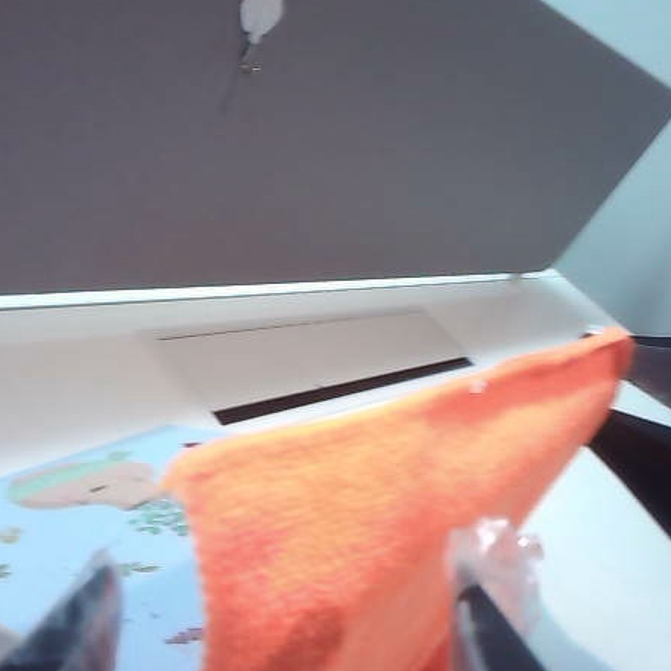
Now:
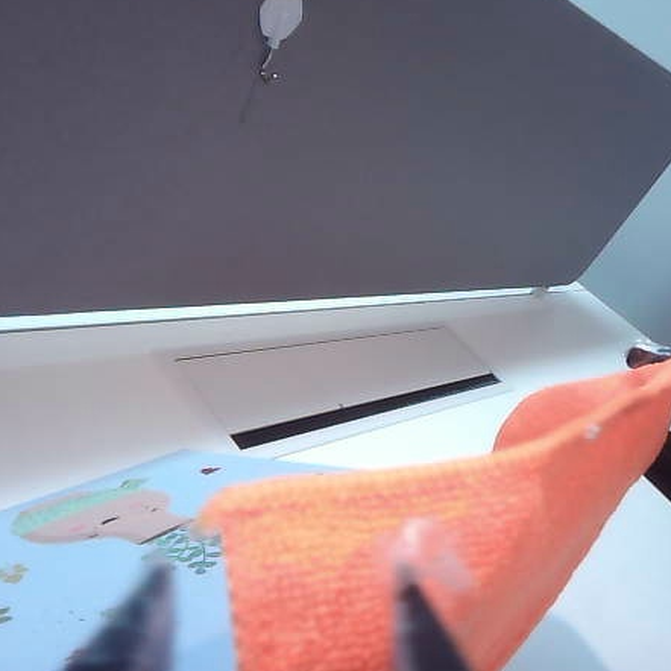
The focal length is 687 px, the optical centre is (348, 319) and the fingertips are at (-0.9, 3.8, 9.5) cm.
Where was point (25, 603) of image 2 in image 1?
[22, 560]
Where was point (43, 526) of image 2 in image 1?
[35, 493]
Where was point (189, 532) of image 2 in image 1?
[171, 499]
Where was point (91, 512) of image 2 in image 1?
[80, 481]
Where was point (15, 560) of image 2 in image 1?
[11, 523]
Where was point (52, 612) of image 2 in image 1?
[47, 568]
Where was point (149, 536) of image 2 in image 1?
[135, 503]
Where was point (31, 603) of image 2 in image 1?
[28, 560]
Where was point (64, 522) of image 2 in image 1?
[55, 490]
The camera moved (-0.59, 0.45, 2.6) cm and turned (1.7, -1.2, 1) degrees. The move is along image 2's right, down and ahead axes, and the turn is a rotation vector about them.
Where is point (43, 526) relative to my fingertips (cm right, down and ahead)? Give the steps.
Same point in image 1: (35, 493)
Lens distortion: small, but the shift is too small to rely on once the turn is undone
Estimated depth ≈ 31.5 cm
Right of the camera = (x − centre x) × depth ÷ focal length = (43 − 348) × 31.5 ÷ 687 = -14.0 cm
Down from the camera = (y − centre y) × depth ÷ focal length = (526 − 319) × 31.5 ÷ 687 = 9.5 cm
Offset = (right, down, depth) − fingertips = (-14.0, 9.5, 31.5) − (-0.9, 3.8, 9.5) = (-13.1, 5.7, 22.0) cm
If I closed now, would that point be between the fingertips? no
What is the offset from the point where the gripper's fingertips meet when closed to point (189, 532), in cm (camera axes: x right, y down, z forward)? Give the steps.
Same point in image 1: (171, 499)
Lens distortion: small
Without the rotation = (171, 499) rotated by (-1.7, 1.2, -1) degrees = (188, 523)
Disparity in y = 523 − 532 = -9 px, too small to triangulate
Estimated depth ≈ 29.1 cm
Right of the camera = (x − centre x) × depth ÷ focal length = (189 − 348) × 29.1 ÷ 687 = -6.7 cm
Down from the camera = (y − centre y) × depth ÷ focal length = (532 − 319) × 29.1 ÷ 687 = 9.0 cm
Offset = (right, down, depth) − fingertips = (-6.7, 9.0, 29.1) − (-0.9, 3.8, 9.5) = (-5.8, 5.2, 19.6) cm
If I closed now, would that point be between the fingertips? no
